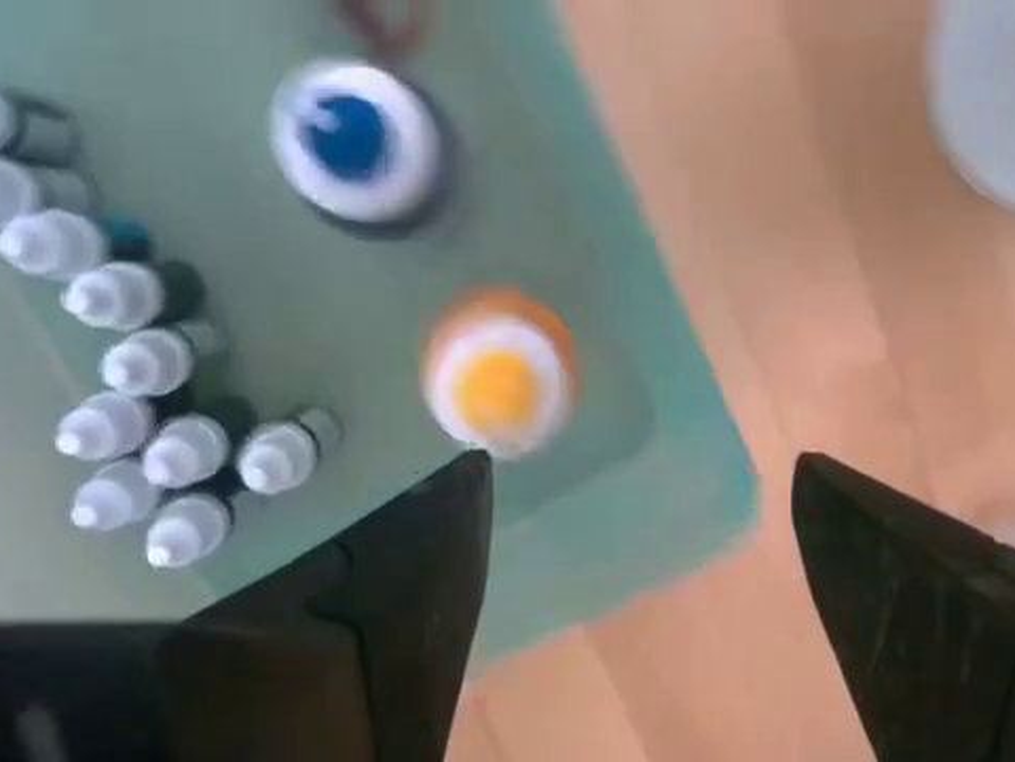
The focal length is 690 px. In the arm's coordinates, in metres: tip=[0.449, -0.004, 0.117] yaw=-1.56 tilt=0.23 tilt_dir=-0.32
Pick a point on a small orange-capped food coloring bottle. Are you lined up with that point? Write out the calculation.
Small orange-capped food coloring bottle: pixel (497, 379)
Spot straight below the gripper: (588, 382)
Gap right in the image ≈ -0.025 m
Gap up in the image ≈ 0.015 m
Image right, in the arm's axes = (cos(yaw), sin(yaw)) = (cos(-1.56), sin(-1.56)) = (0.011, -1.000)
Image up, in the arm's axes = (-sin(yaw), cos(yaw)) = (1.000, 0.011)
Move = gap right * image right + gap up * image up = -0.025 * (0.011, -1.000) + 0.015 * (1.000, 0.011) = (0.015, 0.025) m
Target = tip + move = (0.449, -0.004) + (0.015, 0.025) = (0.464, 0.021) m
Distance to move = sqrt(0.015^2 + 0.025^2) = 0.029 m
Lined up (within 0.02 m)? 0.029 >= 0.02, so no
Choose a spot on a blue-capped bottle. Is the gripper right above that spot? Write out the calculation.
Blue-capped bottle: pixel (352, 134)
Spot straight below the gripper: (588, 382)
Gap right in the image ≈ -0.049 m
Gap up in the image ≈ 0.059 m
Image right, in the arm's axes = (cos(yaw), sin(yaw)) = (cos(-1.56), sin(-1.56)) = (0.011, -1.000)
Image up, in the arm's axes = (-sin(yaw), cos(yaw)) = (1.000, 0.011)
Move = gap right * image right + gap up * image up = -0.049 * (0.011, -1.000) + 0.059 * (1.000, 0.011) = (0.058, 0.050) m
Target = tip + move = (0.449, -0.004) + (0.058, 0.050) = (0.507, 0.046) m
Distance to move = sqrt(0.058^2 + 0.050^2) = 0.077 m
Lined up (within 0.02 m)? 0.077 >= 0.02, so no
